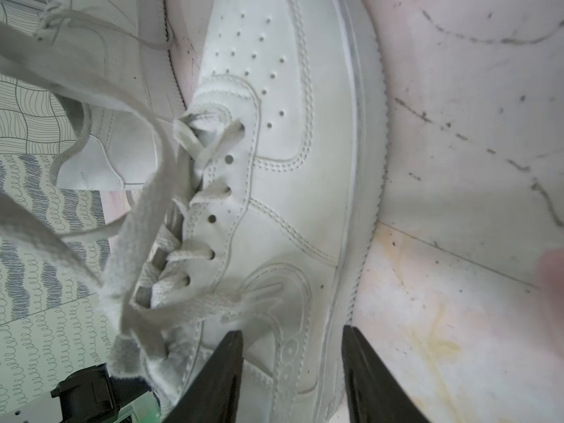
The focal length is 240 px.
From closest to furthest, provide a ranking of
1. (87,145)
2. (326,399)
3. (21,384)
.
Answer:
(326,399) < (87,145) < (21,384)

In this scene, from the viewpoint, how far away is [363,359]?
7.5 centimetres

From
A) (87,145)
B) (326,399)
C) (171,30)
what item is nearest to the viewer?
(326,399)

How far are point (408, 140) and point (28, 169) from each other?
809 millimetres

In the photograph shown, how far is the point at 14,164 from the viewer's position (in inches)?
22.06

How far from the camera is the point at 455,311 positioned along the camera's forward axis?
0.366ft

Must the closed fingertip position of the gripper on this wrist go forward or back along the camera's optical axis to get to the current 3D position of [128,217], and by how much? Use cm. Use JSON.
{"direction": "back", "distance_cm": 2.2}

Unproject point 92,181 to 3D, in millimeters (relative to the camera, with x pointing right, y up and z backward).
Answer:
(-163, 24, -209)

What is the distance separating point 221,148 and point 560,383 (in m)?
0.161

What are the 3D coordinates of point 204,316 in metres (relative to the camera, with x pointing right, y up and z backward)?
(-0.031, -0.039, -0.096)

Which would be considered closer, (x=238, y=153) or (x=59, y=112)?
(x=238, y=153)

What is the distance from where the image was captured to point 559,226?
0.084 m

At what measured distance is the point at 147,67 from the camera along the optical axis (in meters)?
0.242

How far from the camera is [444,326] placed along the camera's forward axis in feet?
0.381

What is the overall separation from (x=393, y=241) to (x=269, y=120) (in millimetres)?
88

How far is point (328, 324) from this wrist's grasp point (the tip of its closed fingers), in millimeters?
27

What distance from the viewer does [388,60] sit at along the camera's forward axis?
11.4 cm

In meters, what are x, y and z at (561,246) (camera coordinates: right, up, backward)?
(0.104, -0.012, -0.084)

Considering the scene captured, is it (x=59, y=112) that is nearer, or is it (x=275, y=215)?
(x=275, y=215)

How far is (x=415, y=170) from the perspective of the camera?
11.4 cm

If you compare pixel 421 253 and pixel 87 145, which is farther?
pixel 87 145

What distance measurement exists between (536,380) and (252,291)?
0.122m

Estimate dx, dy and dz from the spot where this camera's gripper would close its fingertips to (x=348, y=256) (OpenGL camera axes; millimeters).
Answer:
(28, 29, -17)

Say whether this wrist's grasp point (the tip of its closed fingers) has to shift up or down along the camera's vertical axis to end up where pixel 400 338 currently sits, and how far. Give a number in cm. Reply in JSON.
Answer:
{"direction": "down", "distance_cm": 1.8}

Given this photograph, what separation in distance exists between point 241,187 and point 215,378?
0.203ft

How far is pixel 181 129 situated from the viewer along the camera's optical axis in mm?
111

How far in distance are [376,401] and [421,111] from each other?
0.357 feet
